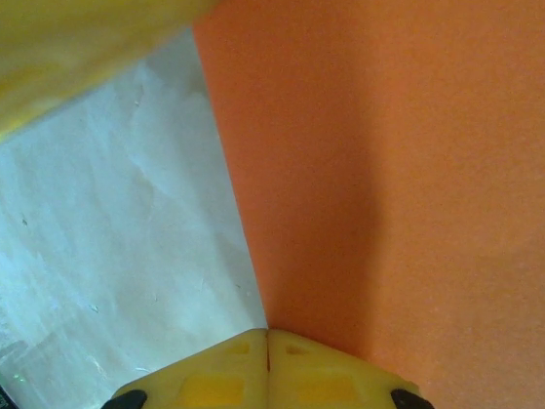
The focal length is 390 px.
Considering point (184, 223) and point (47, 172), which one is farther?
point (47, 172)

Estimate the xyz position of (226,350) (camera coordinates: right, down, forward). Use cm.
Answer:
(-0.9, 3.0, 7.8)

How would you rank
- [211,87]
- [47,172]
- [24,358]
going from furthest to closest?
[24,358] → [47,172] → [211,87]

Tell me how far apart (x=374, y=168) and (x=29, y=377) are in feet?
0.934

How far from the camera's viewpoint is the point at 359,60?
0.061 meters

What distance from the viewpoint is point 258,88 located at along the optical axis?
74 millimetres

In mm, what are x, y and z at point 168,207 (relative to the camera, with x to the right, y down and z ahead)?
(-28, 1, 103)

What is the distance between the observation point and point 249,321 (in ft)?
0.318

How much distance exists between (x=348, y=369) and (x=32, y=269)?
174 millimetres

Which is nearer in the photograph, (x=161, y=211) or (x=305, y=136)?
(x=305, y=136)

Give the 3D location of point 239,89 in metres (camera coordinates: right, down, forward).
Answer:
(-0.007, -0.023, 0.076)

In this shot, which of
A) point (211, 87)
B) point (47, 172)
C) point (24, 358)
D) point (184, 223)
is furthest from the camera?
point (24, 358)

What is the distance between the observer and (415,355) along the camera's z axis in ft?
0.235

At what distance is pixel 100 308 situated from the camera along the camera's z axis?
150 mm

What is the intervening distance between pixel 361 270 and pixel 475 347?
2.2 cm

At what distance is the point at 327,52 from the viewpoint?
2.51 inches

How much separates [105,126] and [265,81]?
0.060 meters

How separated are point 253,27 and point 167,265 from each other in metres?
0.071

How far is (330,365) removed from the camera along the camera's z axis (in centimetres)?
7.2

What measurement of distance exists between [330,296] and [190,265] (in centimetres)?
4.3

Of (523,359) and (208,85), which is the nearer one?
(523,359)

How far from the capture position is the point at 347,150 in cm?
6.7

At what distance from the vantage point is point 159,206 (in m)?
0.106
